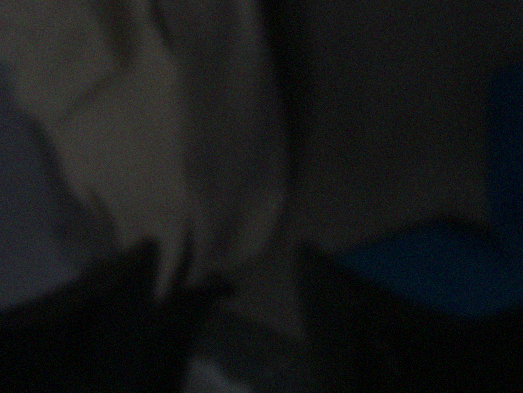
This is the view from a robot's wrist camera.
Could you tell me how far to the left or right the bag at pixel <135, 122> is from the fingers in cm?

left: 6.1 centimetres

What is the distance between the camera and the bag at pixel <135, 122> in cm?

23.5 centimetres

